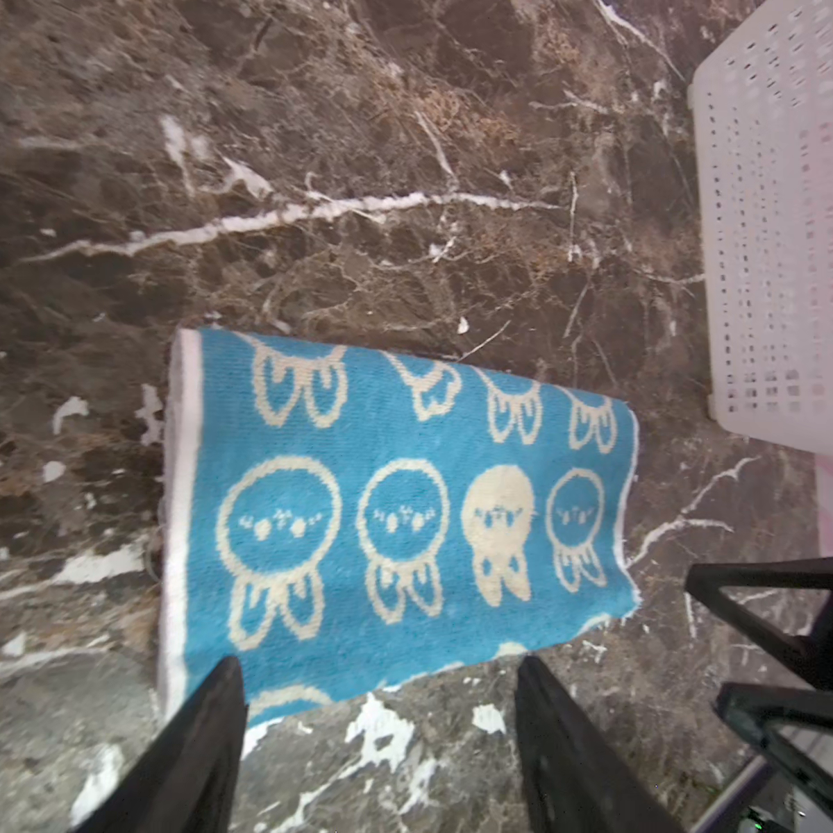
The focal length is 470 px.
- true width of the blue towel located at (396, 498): 0.134 meters
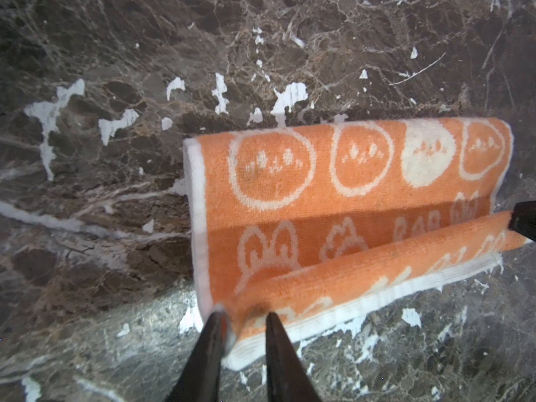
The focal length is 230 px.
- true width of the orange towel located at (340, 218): 0.114 meters
